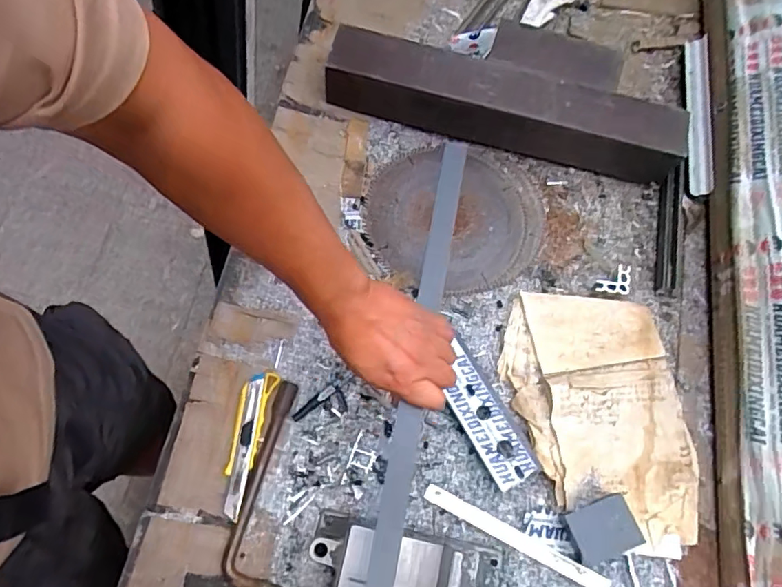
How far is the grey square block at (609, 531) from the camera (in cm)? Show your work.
Endpoints: (573, 546), (633, 517)
Actual size ~ 7.9 cm
Size in pixels = sqrt((633 - 573)**2 + (546 - 517)**2) = 67 px
Focal length ~ 540 px
Depth = focal length * actual size / size in pixels = 540 * 7.9 / 67 = 63.7 cm
